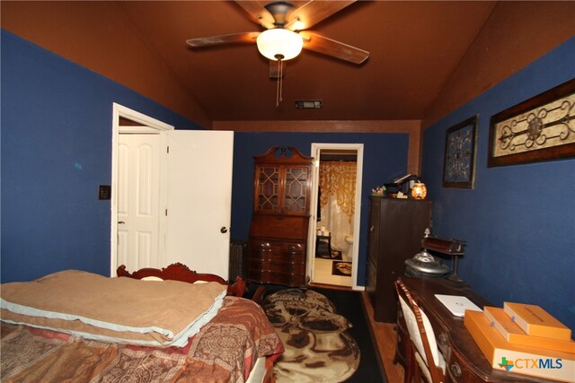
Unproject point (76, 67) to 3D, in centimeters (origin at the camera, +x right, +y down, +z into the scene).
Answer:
(-147, -87, 177)

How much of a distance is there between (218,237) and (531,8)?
118 inches

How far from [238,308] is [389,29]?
92.7 inches

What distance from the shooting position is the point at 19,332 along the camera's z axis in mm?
1032

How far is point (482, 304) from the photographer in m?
1.48

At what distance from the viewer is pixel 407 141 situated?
11.4 ft

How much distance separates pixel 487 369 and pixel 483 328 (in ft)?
0.60

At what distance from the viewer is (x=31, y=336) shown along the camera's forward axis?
102 centimetres

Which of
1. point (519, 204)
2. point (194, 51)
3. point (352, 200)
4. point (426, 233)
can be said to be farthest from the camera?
point (352, 200)

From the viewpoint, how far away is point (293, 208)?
3.40 m

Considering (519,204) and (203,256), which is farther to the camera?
(203,256)

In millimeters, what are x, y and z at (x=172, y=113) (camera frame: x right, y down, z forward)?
(-1314, -897, 2902)

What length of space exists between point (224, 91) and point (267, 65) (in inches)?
29.6

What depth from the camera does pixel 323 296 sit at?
3309 mm

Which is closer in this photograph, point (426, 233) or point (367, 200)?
point (426, 233)

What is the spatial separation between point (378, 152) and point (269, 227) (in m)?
1.84

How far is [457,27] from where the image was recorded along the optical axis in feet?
6.51

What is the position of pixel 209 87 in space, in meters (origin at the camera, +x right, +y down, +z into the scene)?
(-0.94, -1.26, 3.05)

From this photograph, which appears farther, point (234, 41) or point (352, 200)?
point (352, 200)

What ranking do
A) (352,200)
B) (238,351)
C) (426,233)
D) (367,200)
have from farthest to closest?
(352,200) > (367,200) > (426,233) > (238,351)

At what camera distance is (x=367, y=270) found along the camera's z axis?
3348mm

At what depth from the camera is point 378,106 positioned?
10.4ft

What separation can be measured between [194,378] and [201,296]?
16.2 inches
